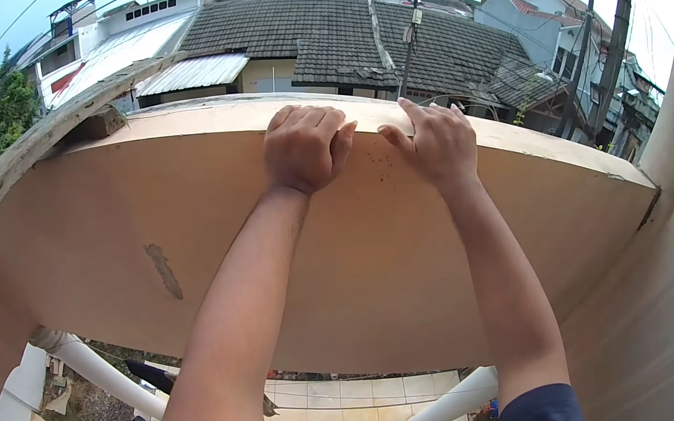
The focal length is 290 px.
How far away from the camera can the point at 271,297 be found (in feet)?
0.817

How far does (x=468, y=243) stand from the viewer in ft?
1.070

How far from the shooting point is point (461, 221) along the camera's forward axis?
12.97 inches

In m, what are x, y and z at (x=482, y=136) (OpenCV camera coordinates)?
(0.230, -0.122, 0.410)

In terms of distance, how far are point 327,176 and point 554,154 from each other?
0.401 m

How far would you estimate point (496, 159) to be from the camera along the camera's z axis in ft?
1.266

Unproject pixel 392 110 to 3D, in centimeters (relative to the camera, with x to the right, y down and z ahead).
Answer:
(8.7, -16.0, 43.8)

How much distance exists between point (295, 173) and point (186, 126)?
0.193 metres

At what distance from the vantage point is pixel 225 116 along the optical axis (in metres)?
0.408

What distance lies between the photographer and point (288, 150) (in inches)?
13.24

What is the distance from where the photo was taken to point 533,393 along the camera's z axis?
0.205 m

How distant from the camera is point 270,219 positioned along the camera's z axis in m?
0.304

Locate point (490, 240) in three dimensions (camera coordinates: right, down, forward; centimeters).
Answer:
(17.6, 3.2, 29.8)

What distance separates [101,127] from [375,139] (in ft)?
1.517

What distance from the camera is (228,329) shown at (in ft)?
0.654
